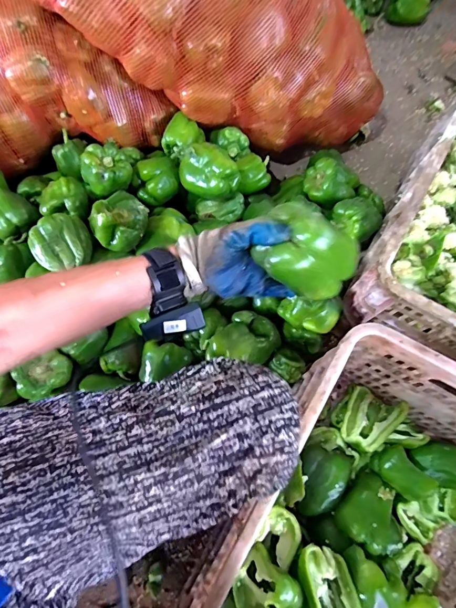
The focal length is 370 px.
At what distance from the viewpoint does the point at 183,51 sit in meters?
0.58

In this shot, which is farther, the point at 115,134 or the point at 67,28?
the point at 115,134

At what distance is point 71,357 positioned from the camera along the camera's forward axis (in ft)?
2.06

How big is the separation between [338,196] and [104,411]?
584 mm

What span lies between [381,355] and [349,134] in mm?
536

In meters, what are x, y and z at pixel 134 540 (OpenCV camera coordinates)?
(-0.072, 0.182, 0.286)

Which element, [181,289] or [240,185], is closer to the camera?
[181,289]

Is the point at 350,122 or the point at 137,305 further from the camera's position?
the point at 350,122

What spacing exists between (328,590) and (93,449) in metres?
0.46

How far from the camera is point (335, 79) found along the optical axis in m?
0.71

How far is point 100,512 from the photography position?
265 mm

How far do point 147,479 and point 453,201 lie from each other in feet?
2.16

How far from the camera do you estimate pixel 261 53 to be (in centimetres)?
61.2

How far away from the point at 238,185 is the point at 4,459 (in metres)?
0.56

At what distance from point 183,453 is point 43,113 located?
68.8 centimetres

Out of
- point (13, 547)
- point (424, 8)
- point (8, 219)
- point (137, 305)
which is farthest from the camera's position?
point (424, 8)

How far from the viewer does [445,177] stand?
0.65 m

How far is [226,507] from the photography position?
0.27 metres

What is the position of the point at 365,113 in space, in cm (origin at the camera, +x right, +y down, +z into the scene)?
(28.4, -39.3, 76.7)

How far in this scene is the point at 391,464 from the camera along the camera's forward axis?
23.49 inches

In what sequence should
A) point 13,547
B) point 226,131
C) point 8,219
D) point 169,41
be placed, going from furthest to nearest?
point 226,131, point 8,219, point 169,41, point 13,547

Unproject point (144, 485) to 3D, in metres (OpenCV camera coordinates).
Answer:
(-0.058, 0.127, 0.259)

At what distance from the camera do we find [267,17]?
584 mm
